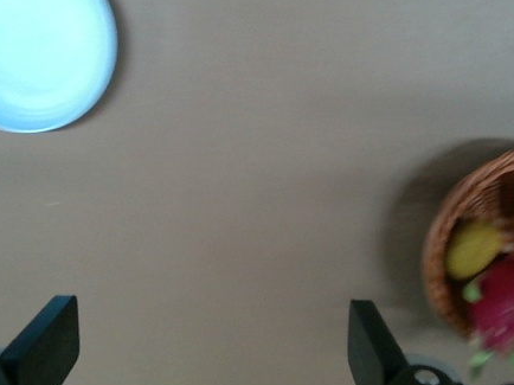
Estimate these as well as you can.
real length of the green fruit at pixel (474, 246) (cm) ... 7
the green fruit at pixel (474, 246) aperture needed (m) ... 0.05
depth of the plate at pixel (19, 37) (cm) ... 49
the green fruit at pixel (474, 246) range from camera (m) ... 0.47
